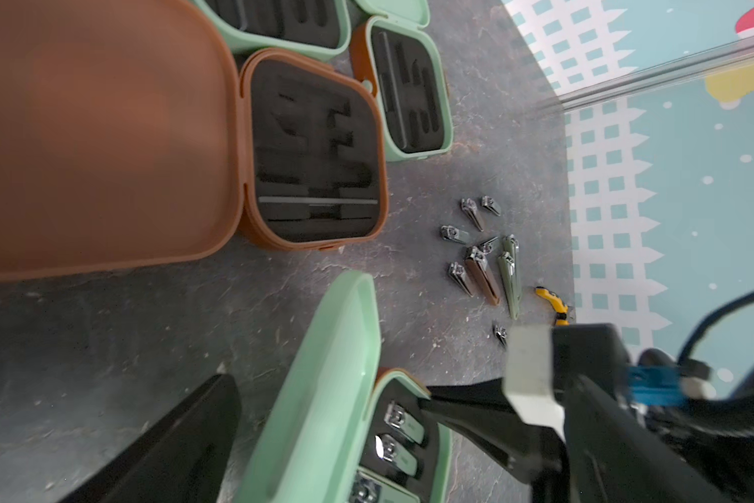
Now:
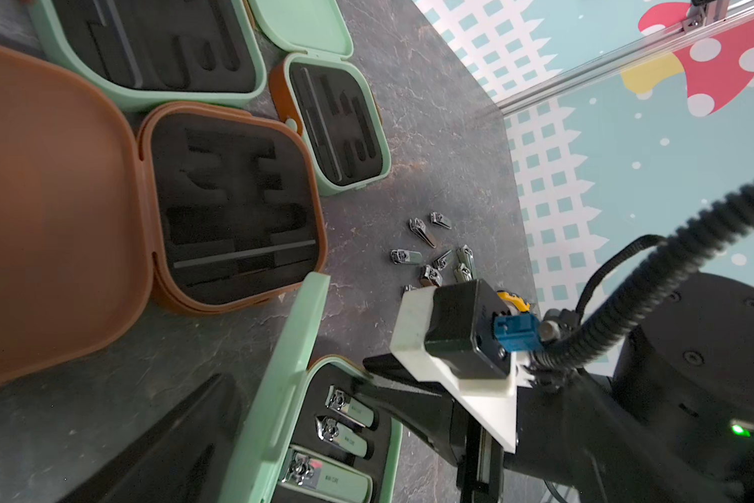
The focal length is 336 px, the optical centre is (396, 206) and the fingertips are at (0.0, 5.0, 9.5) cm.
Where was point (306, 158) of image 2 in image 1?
[377, 121]
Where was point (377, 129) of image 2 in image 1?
[442, 104]
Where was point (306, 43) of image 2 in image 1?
[388, 8]
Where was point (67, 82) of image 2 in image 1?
[190, 16]
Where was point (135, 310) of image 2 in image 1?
[227, 232]
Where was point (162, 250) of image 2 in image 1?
[252, 183]
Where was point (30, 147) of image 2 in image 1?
[159, 70]
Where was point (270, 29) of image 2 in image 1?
out of view
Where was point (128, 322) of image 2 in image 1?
[220, 241]
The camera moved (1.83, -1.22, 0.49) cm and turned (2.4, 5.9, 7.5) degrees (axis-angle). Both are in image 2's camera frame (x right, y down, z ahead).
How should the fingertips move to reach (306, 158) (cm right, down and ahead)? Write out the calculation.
Same point in image 1: (377, 121)
Lens distortion: small
With the camera's turn undone = (377, 121) rotated by (-2.4, -5.9, -7.5) degrees = (332, 140)
Shift in x = 332 - 306 = 26 px
Pixels from centre = 332 - 396 = -64 px
Depth = (focal length × move right - pixels from centre × move ahead) / shift = (336 × 1.83 - (-64) × 0.49) / 26 = (614.88 - (-31.36)) / 26 = 646.24 / 26 = 24.9 cm
Right of the camera ≈ -6.6 cm
Down from the camera ≈ -3.3 cm
From the fingertips = (right, down, depth) - fingertips = (-6.6, -3.3, 24.9) - (0.0, 5.0, 9.5) = (-6.6, -8.3, 15.4) cm
Between the fingers? no
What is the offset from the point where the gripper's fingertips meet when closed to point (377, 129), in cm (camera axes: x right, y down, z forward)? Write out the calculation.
Same point in image 1: (442, 104)
Lens distortion: small, but non-square pixels can throw off triangulation
Depth ≈ 33.2 cm
Right of the camera ≈ -2.0 cm
Down from the camera ≈ -7.1 cm
From the fingertips = (right, down, depth) - fingertips = (-2.0, -7.1, 33.2) - (0.0, 5.0, 9.5) = (-2.0, -12.1, 23.7) cm
Between the fingers? no
